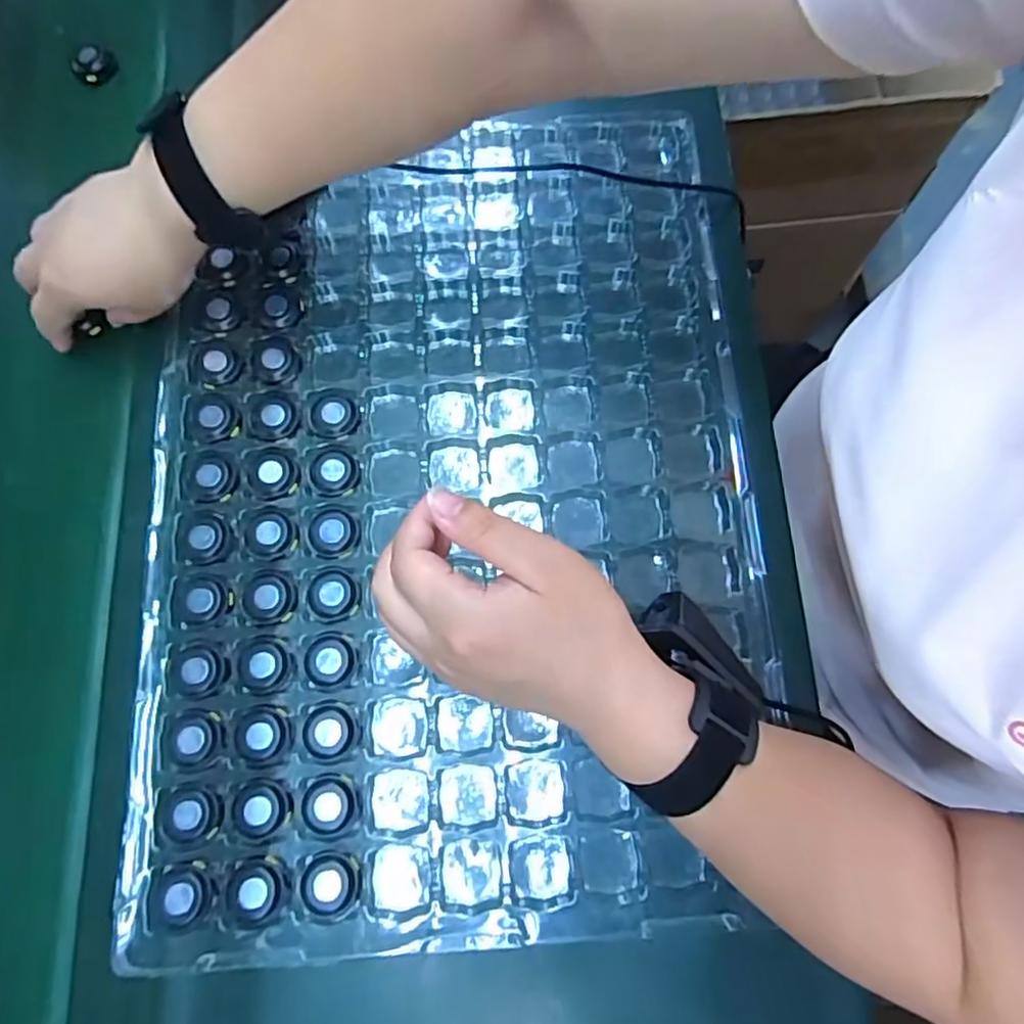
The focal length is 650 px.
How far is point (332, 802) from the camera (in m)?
0.34
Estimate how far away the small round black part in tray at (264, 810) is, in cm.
34.1
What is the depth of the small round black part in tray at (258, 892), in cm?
32.5
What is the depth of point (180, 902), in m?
0.32
